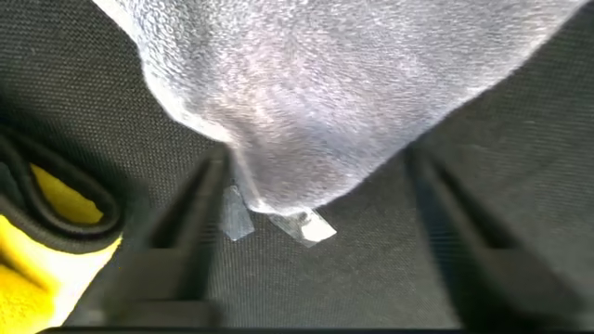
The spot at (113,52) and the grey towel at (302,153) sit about 8 centimetres from each other.
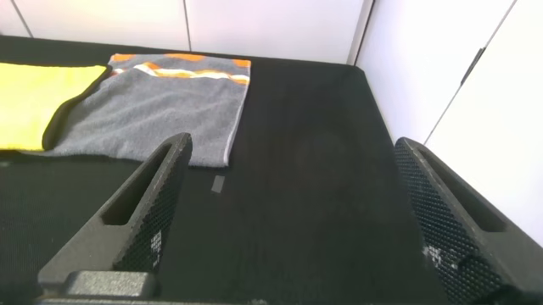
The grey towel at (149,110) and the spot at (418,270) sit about 49 centimetres from each other.
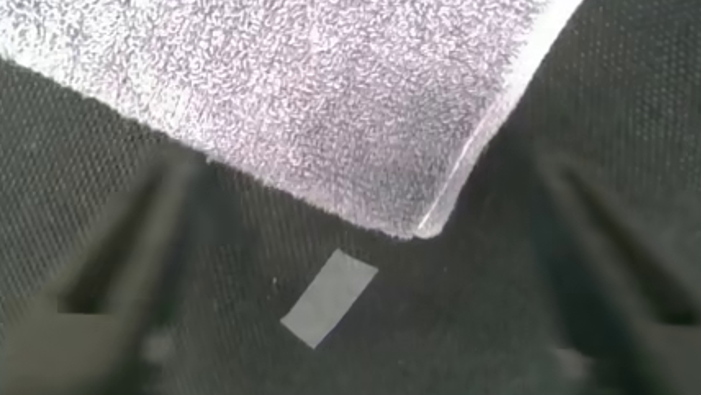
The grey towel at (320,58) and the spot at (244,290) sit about 7 centimetres from each other.
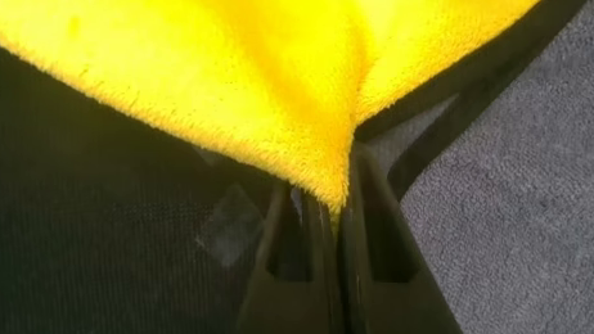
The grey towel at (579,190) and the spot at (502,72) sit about 6 centimetres from each other.
